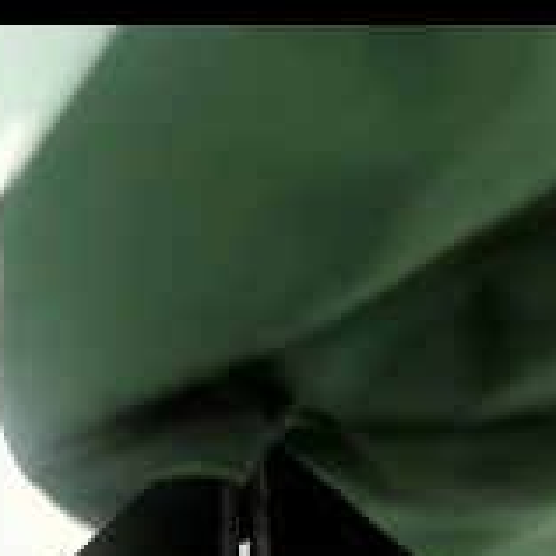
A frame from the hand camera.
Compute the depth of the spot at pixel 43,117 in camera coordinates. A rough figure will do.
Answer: 5 in
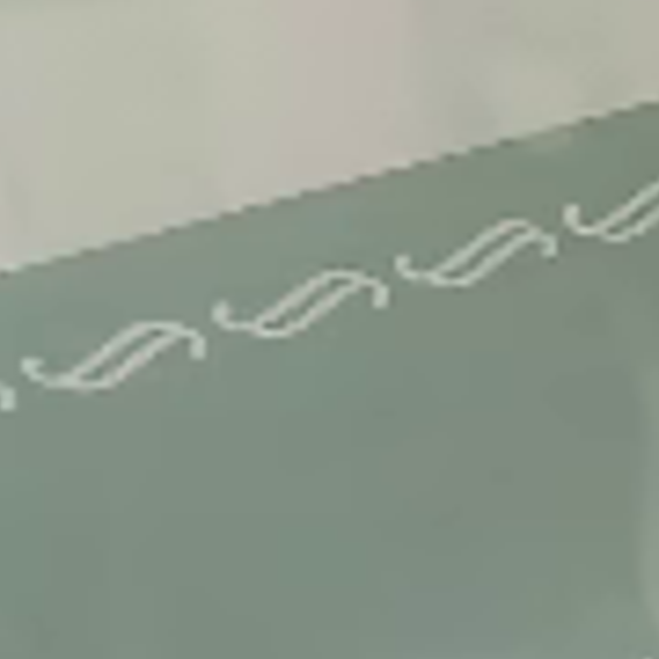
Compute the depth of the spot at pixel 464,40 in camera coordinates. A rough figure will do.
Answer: 12 in
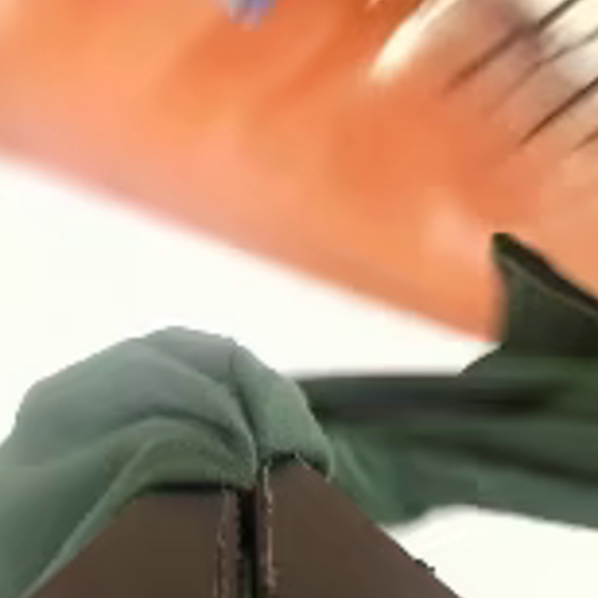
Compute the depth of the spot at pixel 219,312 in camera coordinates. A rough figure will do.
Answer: 32 in
